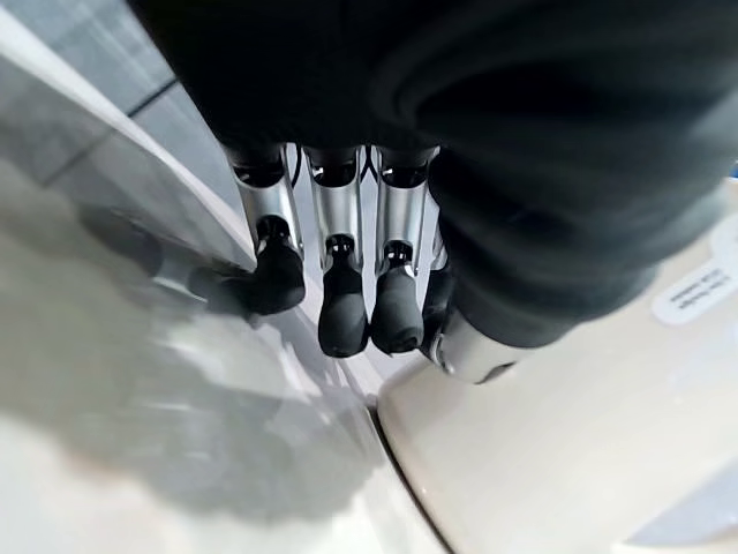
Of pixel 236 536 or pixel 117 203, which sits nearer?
pixel 236 536

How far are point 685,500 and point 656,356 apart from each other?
45 millimetres

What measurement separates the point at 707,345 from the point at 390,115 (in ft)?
0.451

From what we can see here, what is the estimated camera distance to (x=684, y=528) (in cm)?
11.1

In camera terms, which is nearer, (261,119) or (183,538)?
(183,538)

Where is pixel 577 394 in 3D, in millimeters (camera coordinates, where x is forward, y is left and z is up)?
(133, -73, -35)

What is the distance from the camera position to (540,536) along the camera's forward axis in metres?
0.130

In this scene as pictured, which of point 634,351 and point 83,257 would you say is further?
point 634,351

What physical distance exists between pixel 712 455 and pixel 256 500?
137 mm

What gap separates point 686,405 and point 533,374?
48mm

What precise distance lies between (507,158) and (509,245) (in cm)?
1.6

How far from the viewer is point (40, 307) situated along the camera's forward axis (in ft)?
0.177

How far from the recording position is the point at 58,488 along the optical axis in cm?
4.0

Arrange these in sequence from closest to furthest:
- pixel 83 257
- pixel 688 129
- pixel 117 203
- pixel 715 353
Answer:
pixel 688 129 < pixel 83 257 < pixel 117 203 < pixel 715 353

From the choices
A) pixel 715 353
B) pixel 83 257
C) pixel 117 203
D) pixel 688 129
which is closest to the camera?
pixel 688 129

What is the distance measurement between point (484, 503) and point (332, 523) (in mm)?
80

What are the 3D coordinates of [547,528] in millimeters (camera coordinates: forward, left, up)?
(130, -61, -82)

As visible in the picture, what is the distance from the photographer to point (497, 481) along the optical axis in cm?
13.6

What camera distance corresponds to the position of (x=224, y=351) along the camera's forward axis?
0.295 feet

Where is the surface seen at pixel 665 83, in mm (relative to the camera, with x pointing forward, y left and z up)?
(42, -33, 25)

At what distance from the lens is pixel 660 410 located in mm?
123

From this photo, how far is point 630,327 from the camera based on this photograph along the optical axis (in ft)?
0.421

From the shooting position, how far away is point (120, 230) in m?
0.090
